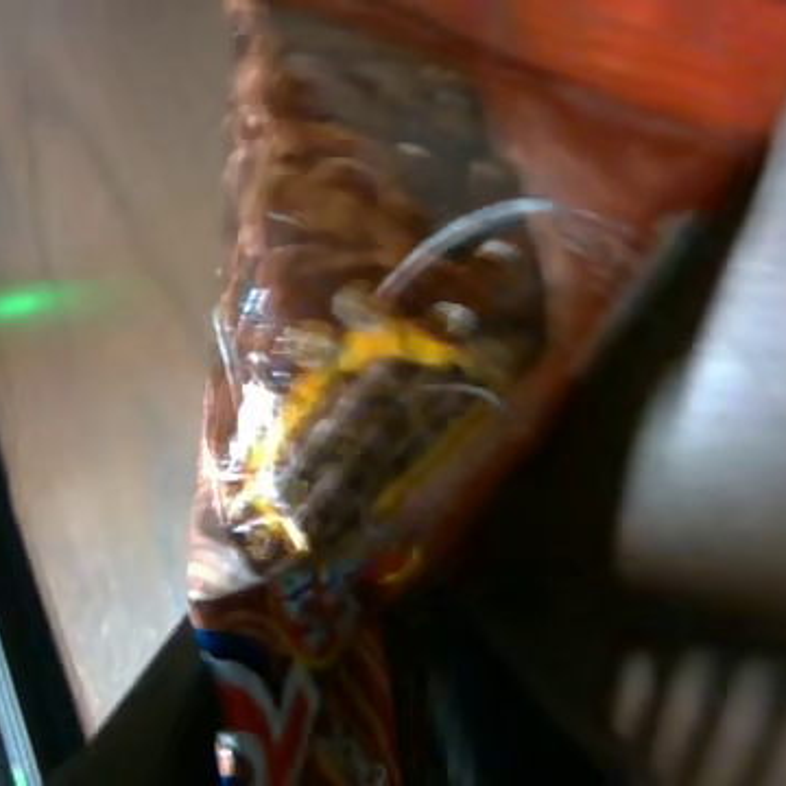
**Left or right of the claw is the packet? Answer in a sentence.**
That's right.

**Up or down in my own frame, to aim at the packet? Tell me briefly.**
Up, in its own frame.

